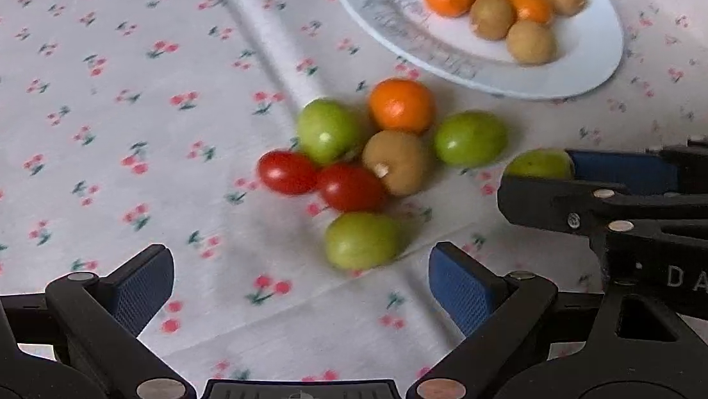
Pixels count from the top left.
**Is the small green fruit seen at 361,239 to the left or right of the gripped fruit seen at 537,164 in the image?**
left

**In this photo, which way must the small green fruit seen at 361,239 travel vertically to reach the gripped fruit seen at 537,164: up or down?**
up

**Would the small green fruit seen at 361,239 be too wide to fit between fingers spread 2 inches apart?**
Nope.

